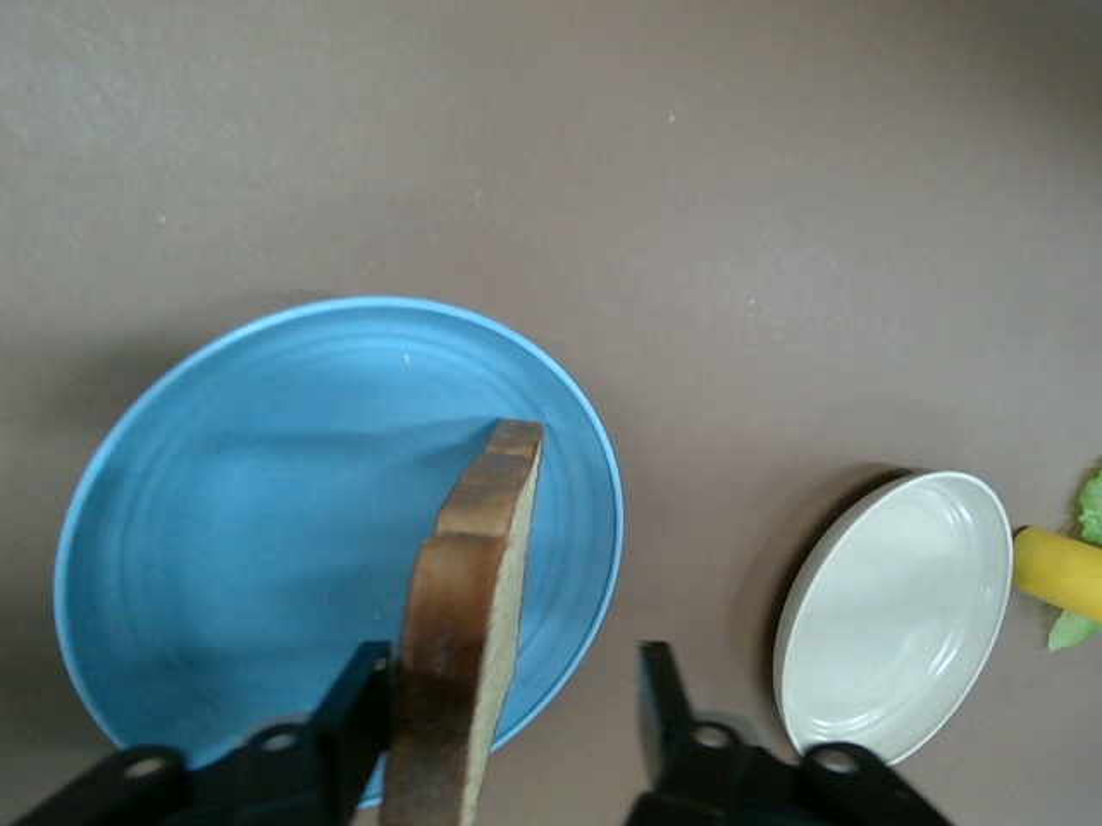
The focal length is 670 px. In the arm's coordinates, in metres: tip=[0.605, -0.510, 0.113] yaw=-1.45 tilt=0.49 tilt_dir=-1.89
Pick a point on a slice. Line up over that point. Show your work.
Slice: pixel (457, 653)
Where the gripper would land: (490, 636)
Gap right in the image: about -0.017 m
Gap up in the image: about 0.017 m (measured parallel to the ground, though from here the point appears below the landing spot)
Image right, in the arm's axes = (cos(yaw), sin(yaw)) = (cos(-1.45), sin(-1.45)) = (0.121, -0.993)
Image up, in the arm's axes = (-sin(yaw), cos(yaw)) = (0.993, 0.121)
Move = gap right * image right + gap up * image up = -0.017 * (0.121, -0.993) + 0.017 * (0.993, 0.121) = (0.015, 0.019) m
New position = tip + move = (0.605, -0.510) + (0.015, 0.019) = (0.620, -0.491) m
Length of the move = sqrt(0.015^2 + 0.019^2) = 0.024 m
Lined up before moving (within 0.02 m)? 0.024 >= 0.02, so no
